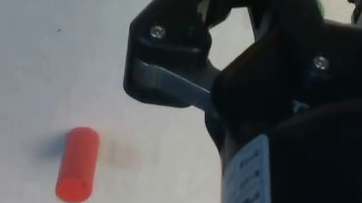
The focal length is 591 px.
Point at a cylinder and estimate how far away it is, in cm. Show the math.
Pixel: (76, 165)
Edges: (61, 162), (94, 168)
Apparent size = √((94 − 61)² + (168 − 162)²) = 34 px
Real size ≈ 2.8 cm
Depth = focal length × real size / apparent size = 591 × 2.8 / 34 = 48.7 cm
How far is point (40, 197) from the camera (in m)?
0.556
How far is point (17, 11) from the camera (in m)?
0.450
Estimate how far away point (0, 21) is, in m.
0.454
